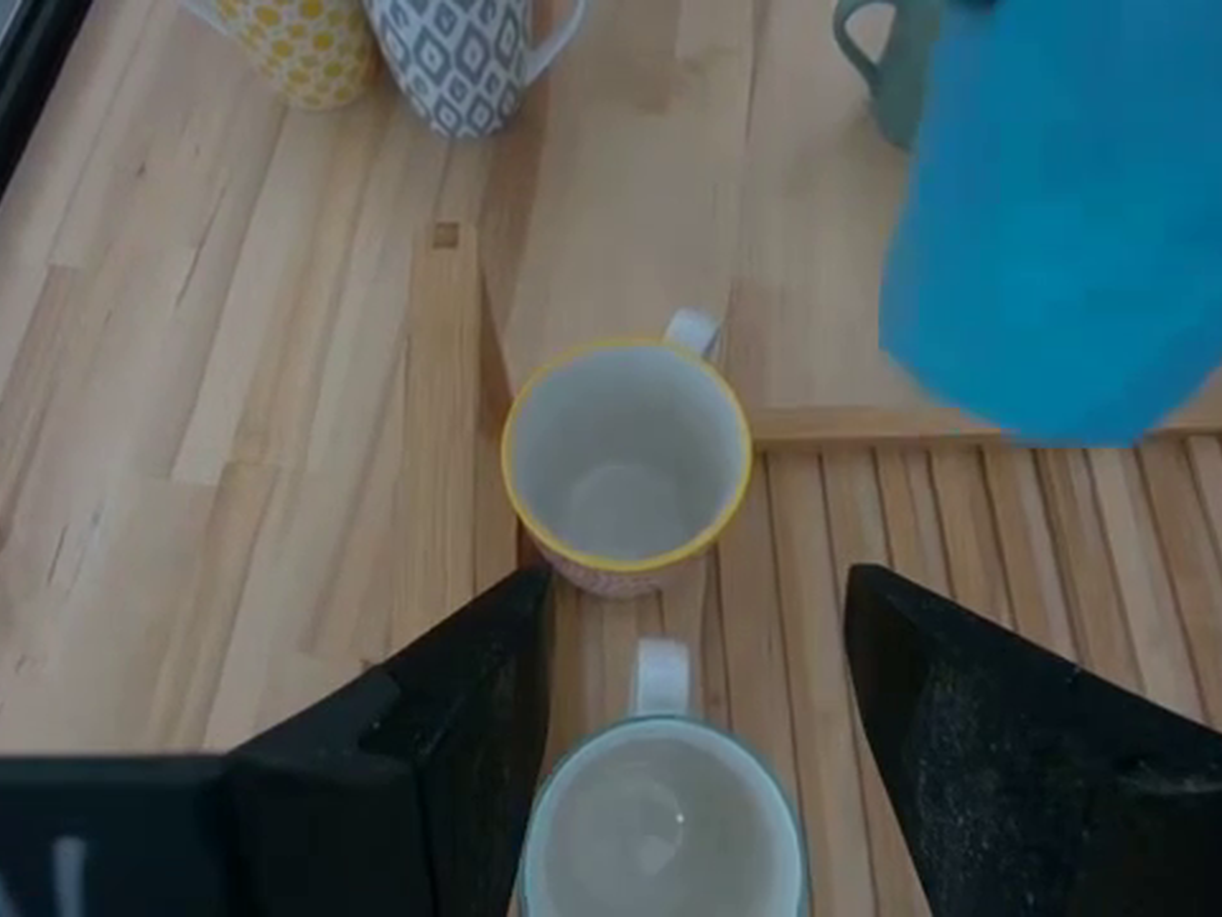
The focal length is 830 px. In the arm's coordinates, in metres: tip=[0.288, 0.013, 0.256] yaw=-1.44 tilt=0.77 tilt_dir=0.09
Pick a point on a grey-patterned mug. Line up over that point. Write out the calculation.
Grey-patterned mug: pixel (467, 52)
Where the gripper would land: (656, 739)
Offset right in the image ≈ -0.088 m
Offset up in the image ≈ 0.315 m
Image right, in the arm's axes = (cos(yaw), sin(yaw)) = (cos(-1.44), sin(-1.44)) = (0.130, -0.991)
Image up, in the arm's axes = (-sin(yaw), cos(yaw)) = (0.991, 0.130)
Move = offset right × image right + offset up × image up = -0.088 × (0.130, -0.991) + 0.315 × (0.991, 0.130) = (0.301, 0.128) m
Goal = tip + move = (0.288, 0.013) + (0.301, 0.128) = (0.589, 0.141) m
Distance to move = √(0.301² + 0.128²) = 0.327 m
Already lined up (within 0.02 m)? 0.327 ≥ 0.02, so no
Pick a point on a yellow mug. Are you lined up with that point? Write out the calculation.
Yellow mug: pixel (304, 39)
Where the gripper would land: (656, 739)
Offset right in the image ≈ -0.173 m
Offset up in the image ≈ 0.335 m
Image right, in the arm's axes = (cos(yaw), sin(yaw)) = (cos(-1.44), sin(-1.44)) = (0.130, -0.991)
Image up, in the arm's axes = (-sin(yaw), cos(yaw)) = (0.991, 0.130)
Move = offset right × image right + offset up × image up = -0.173 × (0.130, -0.991) + 0.335 × (0.991, 0.130) = (0.309, 0.215) m
Goal = tip + move = (0.288, 0.013) + (0.309, 0.215) = (0.597, 0.228) m
Distance to move = √(0.309² + 0.215²) = 0.376 m
Lined up (within 0.02 m)? 0.376 ≥ 0.02, so no
